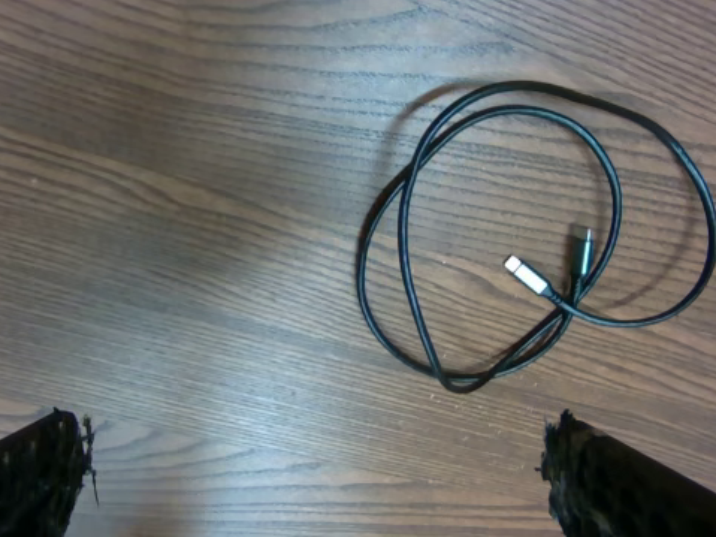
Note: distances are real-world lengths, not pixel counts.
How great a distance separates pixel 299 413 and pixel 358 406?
39 mm

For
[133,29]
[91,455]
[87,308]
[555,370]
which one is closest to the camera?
[133,29]

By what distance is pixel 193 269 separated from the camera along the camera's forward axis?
27.3 cm

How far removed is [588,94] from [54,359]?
344 millimetres

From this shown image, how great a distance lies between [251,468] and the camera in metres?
0.325

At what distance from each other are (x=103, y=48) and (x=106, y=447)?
0.239m

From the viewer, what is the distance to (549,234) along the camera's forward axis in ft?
0.997

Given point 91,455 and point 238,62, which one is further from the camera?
point 91,455

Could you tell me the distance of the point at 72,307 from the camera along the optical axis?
26.8 centimetres

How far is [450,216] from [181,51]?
17.0cm

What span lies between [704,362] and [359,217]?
0.274 metres

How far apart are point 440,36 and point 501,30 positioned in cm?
3.3

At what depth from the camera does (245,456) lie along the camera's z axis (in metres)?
0.321

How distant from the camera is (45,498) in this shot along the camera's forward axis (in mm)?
81

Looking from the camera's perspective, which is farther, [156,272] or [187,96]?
[156,272]

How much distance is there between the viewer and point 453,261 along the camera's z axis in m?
0.299

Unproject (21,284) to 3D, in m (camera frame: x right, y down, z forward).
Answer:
(-0.189, 0.009, 0.258)

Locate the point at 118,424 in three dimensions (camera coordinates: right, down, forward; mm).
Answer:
(-152, 99, 297)

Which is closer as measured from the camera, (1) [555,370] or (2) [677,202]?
(2) [677,202]

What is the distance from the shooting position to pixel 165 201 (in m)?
0.257

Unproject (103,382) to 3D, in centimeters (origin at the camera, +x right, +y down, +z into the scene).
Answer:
(-15.6, 7.0, 28.6)

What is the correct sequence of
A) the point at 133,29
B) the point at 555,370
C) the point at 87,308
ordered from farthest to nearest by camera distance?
the point at 555,370 → the point at 87,308 → the point at 133,29

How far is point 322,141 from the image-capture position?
0.262 m
